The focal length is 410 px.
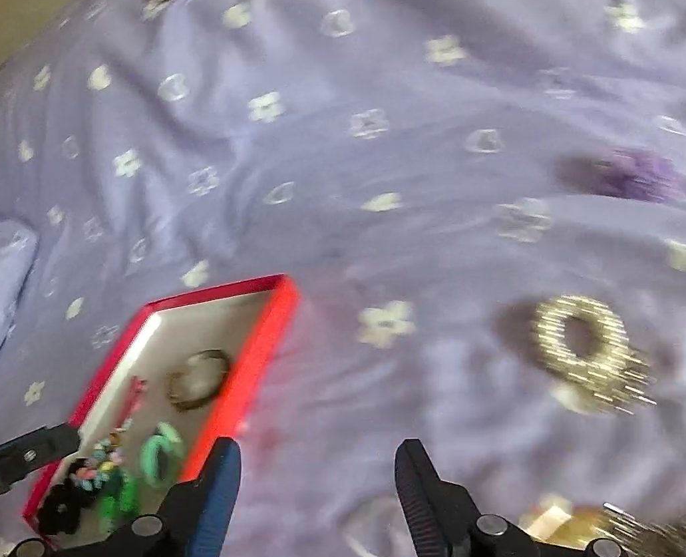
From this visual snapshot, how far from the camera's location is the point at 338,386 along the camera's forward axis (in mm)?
272

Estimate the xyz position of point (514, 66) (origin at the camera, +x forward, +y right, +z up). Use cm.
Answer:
(42.0, 20.8, 26.3)

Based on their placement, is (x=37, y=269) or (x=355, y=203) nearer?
(x=355, y=203)

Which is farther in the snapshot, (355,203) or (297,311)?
(355,203)

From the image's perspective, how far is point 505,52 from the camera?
0.416 meters

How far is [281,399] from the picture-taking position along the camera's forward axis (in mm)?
283

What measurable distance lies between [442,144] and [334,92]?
165 mm

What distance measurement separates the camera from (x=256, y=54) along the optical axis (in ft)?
1.638

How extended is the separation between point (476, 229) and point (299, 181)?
24.1 cm

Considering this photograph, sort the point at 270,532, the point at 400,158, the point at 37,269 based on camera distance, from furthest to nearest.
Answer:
the point at 37,269
the point at 400,158
the point at 270,532

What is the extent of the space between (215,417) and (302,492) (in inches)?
3.10

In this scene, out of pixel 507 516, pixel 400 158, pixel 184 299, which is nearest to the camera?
pixel 507 516

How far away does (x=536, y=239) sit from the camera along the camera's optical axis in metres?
0.296

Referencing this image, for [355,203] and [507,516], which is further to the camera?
[355,203]

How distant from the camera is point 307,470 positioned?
22.9 cm

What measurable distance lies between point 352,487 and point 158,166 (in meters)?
0.539

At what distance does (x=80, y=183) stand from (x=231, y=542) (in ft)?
2.112

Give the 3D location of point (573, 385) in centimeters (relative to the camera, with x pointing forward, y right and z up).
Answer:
(20.7, 13.7, -5.7)

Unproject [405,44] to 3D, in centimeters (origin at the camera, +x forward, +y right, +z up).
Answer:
(46.3, 8.4, 30.3)

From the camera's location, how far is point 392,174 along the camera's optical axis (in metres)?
0.437

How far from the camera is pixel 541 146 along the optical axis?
386 millimetres

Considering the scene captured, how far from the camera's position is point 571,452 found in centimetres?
17.8

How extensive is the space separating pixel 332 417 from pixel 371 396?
0.029 m
